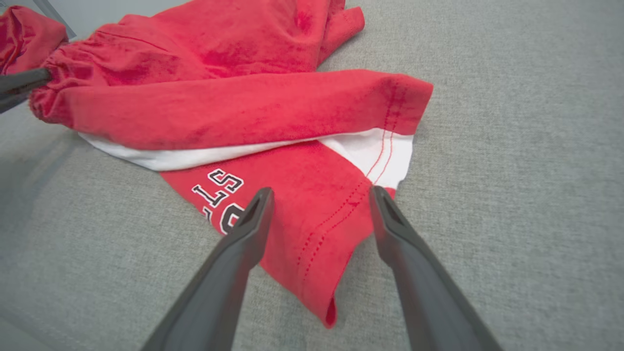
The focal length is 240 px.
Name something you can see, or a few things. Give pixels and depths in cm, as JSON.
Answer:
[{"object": "lettered leg", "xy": [312, 229], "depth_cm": 10.6}]

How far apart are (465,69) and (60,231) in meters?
0.31

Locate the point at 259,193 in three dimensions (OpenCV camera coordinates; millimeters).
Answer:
(-21, 8, 100)

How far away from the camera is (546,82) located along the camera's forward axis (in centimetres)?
15.3

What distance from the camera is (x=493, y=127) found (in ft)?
0.46

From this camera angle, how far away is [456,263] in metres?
0.11

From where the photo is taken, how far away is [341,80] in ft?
0.45

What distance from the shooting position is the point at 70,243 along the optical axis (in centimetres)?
15.8

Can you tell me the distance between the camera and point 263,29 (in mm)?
178

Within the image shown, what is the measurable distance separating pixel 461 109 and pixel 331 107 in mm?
86

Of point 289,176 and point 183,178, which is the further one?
point 183,178

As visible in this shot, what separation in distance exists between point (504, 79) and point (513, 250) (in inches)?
4.68

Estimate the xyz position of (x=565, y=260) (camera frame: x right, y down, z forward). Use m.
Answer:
(0.112, 0.038, 0.100)

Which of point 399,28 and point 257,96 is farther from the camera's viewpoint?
point 399,28

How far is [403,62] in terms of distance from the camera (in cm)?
18.5

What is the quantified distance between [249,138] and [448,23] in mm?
206

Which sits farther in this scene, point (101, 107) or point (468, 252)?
point (101, 107)

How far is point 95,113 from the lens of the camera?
0.545 feet
